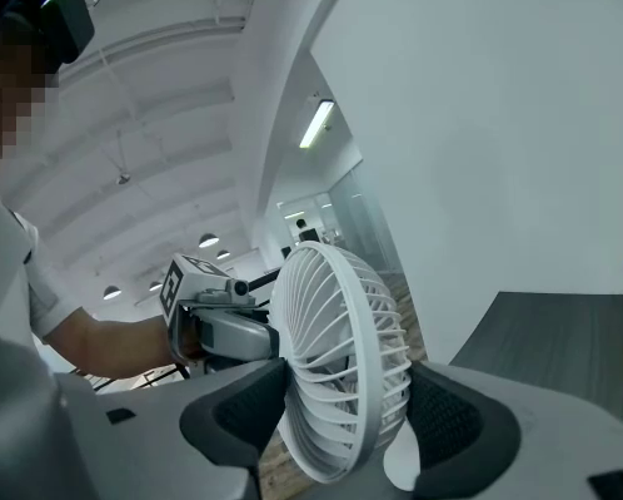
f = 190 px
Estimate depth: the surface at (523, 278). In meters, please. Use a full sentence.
The distance from the camera to the surface at (523, 278) is 0.322 meters.
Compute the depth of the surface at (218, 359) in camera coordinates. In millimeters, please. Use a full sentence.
Measured from the camera, the surface at (218, 359) is 176 millimeters away.
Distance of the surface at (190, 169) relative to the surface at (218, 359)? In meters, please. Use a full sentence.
The surface at (218, 359) and the surface at (190, 169) are 4.245 meters apart.
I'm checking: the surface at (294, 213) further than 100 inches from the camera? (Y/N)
Y
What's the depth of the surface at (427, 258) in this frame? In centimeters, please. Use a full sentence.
From where the picture was taken, the surface at (427, 258) is about 64.7 centimeters away.
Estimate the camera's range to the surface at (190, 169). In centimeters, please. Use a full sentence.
From the lens, the surface at (190, 169) is about 336.4 centimeters away.
